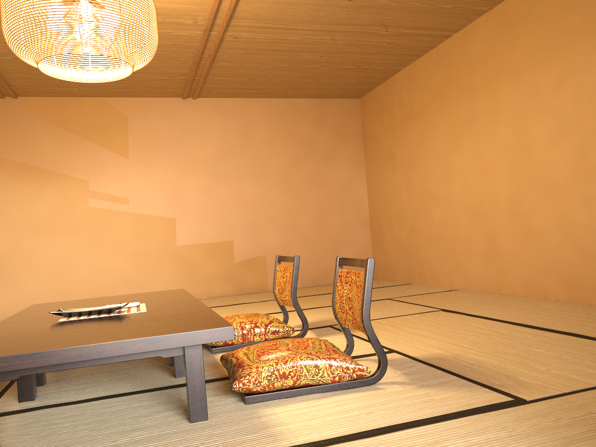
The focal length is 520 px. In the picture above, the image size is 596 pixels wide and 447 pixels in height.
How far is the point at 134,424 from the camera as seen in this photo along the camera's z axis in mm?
1965

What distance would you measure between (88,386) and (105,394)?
220 millimetres

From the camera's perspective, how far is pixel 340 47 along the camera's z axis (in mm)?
5102

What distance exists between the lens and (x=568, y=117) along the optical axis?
3.79 metres

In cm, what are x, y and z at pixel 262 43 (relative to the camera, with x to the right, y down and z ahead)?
(-34, -178, 485)

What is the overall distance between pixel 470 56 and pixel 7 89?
4754 millimetres

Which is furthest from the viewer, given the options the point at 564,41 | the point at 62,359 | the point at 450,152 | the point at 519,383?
the point at 450,152

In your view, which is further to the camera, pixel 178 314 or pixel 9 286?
pixel 9 286

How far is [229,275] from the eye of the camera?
255 inches

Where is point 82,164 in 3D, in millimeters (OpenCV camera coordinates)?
(-2511, -808, 6009)

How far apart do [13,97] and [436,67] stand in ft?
15.2

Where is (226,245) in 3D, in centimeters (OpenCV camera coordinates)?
(-90, 15, 649)

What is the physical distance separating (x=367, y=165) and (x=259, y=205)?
1601 millimetres

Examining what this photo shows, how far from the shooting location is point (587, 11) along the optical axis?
357 cm

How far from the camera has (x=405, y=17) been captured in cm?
451

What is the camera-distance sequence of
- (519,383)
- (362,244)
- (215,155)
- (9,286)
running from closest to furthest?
1. (519,383)
2. (9,286)
3. (215,155)
4. (362,244)

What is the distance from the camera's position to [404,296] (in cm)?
505

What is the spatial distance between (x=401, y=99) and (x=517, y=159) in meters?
2.07

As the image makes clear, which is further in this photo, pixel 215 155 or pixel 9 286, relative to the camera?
pixel 215 155

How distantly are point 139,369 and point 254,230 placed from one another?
3834 millimetres

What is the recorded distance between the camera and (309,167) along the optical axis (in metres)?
6.86

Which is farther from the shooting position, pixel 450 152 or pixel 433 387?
pixel 450 152

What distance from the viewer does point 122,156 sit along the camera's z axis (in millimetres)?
6148
